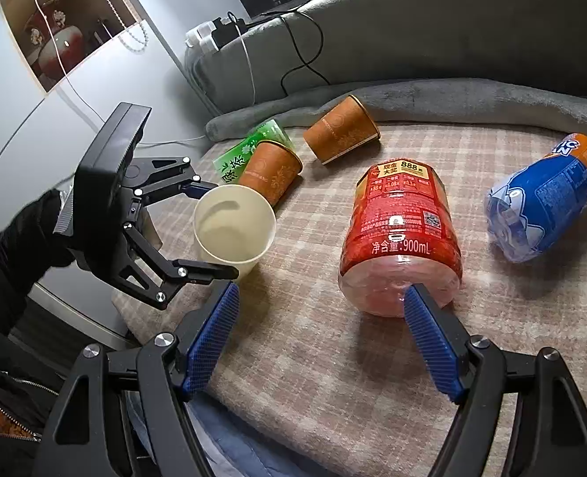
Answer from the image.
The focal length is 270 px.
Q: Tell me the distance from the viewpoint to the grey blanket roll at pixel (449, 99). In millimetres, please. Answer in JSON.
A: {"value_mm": 272}
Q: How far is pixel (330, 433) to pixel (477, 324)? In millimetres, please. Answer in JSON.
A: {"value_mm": 138}
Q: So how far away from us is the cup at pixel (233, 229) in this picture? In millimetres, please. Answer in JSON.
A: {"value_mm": 269}
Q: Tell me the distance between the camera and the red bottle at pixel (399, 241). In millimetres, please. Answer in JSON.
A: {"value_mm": 142}
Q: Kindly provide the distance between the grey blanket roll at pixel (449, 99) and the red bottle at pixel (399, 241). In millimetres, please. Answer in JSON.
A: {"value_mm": 260}
